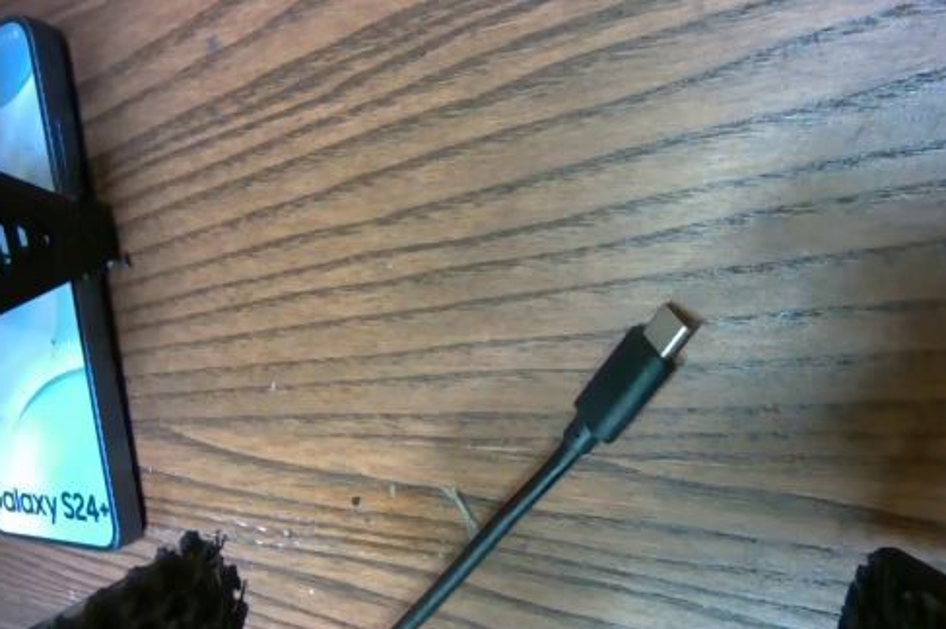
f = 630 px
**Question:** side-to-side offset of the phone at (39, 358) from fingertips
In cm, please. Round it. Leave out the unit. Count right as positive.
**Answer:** -16

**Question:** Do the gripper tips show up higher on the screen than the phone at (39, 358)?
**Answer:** no

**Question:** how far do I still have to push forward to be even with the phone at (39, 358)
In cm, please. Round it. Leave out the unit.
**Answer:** 10

